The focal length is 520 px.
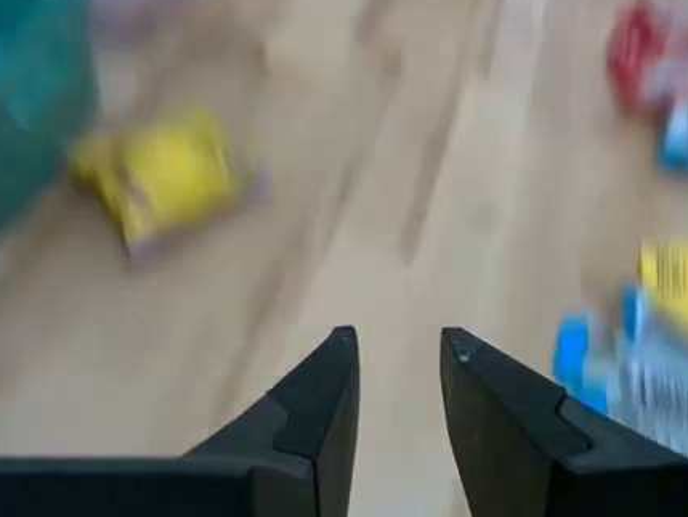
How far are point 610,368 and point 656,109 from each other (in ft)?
0.714

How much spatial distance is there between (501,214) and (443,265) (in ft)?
0.170

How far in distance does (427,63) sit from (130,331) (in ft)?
0.826

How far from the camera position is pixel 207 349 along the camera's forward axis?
22.7 cm

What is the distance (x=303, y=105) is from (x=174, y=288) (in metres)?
0.139

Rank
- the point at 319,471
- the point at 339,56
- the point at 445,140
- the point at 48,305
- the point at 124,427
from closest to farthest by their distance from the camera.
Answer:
the point at 319,471, the point at 124,427, the point at 48,305, the point at 445,140, the point at 339,56

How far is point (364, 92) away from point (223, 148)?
0.352ft

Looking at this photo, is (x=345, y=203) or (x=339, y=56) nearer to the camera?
(x=345, y=203)

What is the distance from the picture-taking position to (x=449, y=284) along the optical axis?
0.856 ft

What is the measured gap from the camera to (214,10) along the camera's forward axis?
13.57 inches

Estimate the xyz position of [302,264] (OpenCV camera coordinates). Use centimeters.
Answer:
(-2.0, 0.3, 25.6)

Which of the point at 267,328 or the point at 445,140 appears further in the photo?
the point at 445,140

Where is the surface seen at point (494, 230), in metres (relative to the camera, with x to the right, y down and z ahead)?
(0.083, -0.015, 0.283)

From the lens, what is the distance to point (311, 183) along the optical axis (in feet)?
0.923

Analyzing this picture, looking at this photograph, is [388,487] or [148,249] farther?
[148,249]

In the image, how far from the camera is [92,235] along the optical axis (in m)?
0.247

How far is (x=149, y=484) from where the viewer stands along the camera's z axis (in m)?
0.035

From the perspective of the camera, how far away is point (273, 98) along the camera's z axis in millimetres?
310

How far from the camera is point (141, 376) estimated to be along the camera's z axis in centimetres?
21.7

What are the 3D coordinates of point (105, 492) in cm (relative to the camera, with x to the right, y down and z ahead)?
(-1.6, 1.6, 3.6)

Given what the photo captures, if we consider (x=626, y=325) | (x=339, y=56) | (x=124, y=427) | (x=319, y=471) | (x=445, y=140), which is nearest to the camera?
(x=319, y=471)

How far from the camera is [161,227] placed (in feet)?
0.789

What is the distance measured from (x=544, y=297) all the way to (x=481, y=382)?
20.3 cm
